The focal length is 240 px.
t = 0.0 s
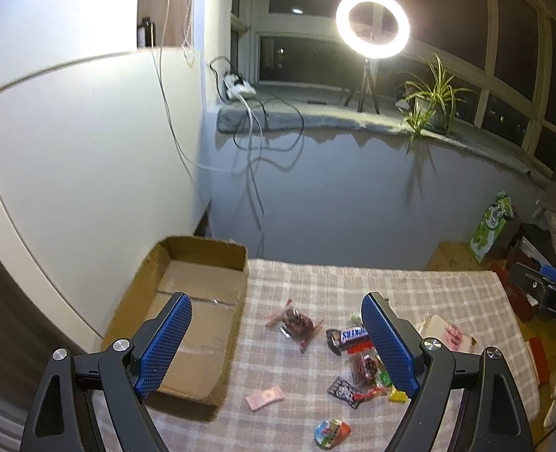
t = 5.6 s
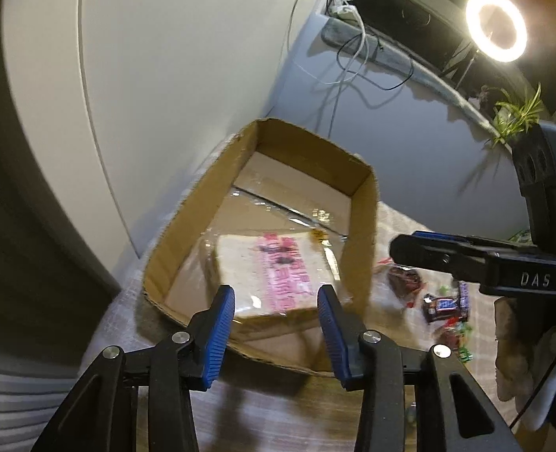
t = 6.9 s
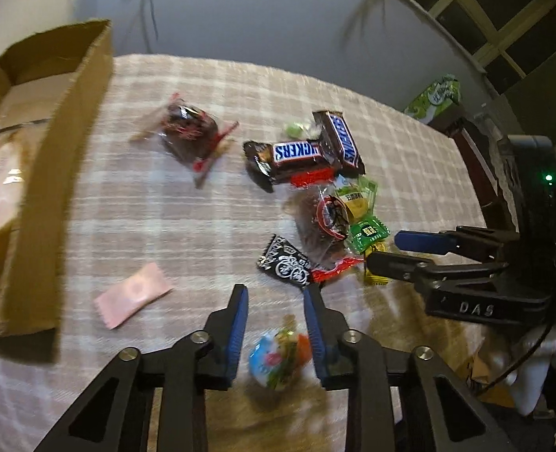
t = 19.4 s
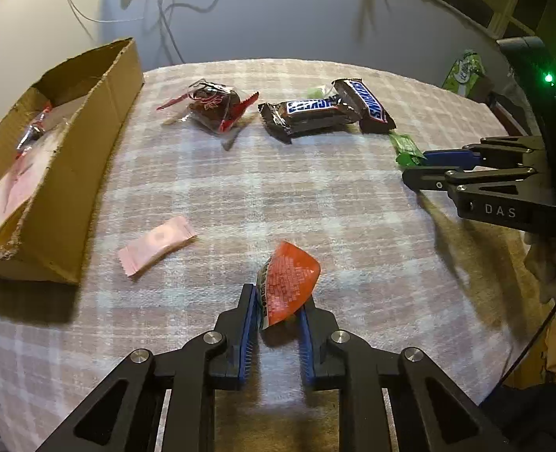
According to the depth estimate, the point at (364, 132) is 8.0 inches from the camera.
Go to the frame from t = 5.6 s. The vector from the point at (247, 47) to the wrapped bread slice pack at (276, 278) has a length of 10.9 inches.
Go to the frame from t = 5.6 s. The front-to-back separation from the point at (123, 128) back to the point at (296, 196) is 7.0 inches.
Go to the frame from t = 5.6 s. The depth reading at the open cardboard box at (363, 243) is 9.5 inches.
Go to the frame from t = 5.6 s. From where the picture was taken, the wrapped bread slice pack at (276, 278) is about 7.8 inches away.
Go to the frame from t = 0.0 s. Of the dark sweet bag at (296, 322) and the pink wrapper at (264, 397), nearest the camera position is the pink wrapper.
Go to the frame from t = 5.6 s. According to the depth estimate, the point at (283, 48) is 16.1 inches from the camera.
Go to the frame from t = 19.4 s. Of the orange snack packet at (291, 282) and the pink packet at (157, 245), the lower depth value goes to the orange snack packet.
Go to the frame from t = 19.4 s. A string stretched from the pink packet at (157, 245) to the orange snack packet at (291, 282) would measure 3.2 inches.
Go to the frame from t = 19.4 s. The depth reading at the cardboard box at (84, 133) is 4.6 inches.
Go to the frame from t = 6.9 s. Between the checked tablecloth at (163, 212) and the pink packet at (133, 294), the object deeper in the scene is the checked tablecloth.
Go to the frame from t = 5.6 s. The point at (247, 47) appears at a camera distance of 9.8 inches.
